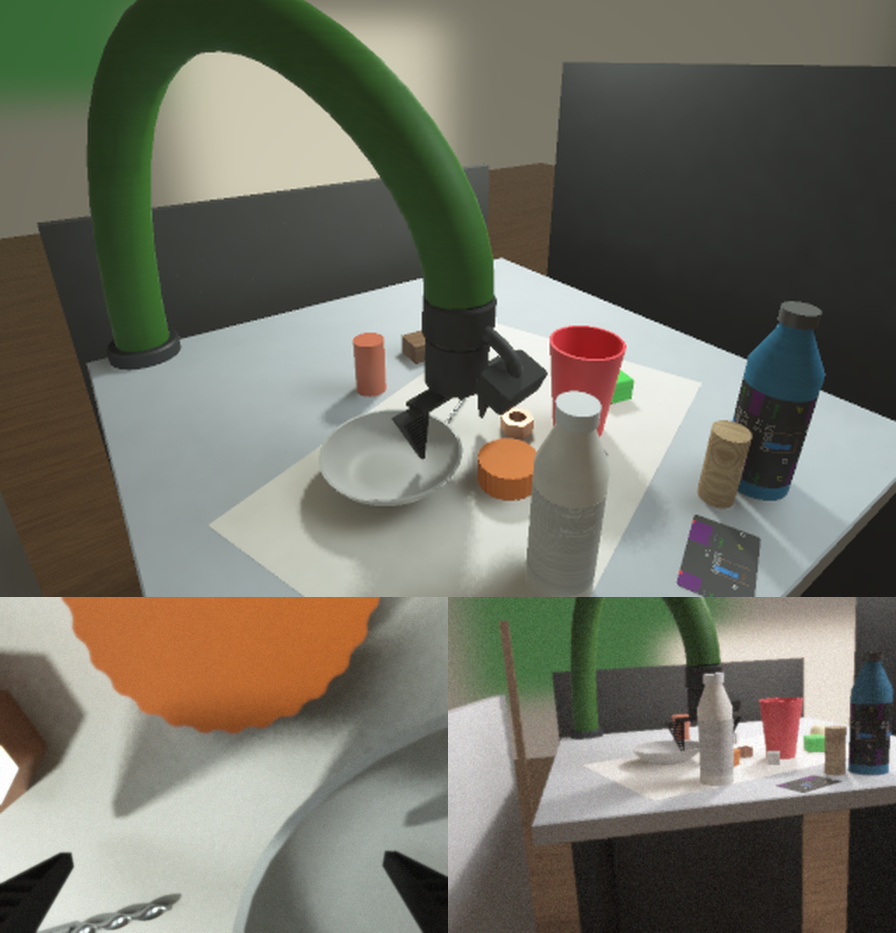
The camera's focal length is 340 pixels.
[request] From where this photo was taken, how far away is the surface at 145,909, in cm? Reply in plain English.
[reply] Looks like 12.4 cm.
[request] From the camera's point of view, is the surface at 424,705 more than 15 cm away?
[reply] No
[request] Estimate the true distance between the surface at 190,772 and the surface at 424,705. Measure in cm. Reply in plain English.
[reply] I'd say 7.1 cm.
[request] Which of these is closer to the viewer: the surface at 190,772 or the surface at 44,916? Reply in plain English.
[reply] I'd say the surface at 44,916.
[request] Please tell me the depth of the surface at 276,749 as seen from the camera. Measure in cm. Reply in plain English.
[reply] The surface at 276,749 sits about 10.4 cm away.
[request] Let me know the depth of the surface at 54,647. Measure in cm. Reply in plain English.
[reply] 9.3 cm from the camera.
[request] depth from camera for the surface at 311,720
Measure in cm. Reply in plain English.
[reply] 10.0 cm.
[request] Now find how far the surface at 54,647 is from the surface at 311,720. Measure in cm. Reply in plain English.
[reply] Straight line: 7.4 cm.
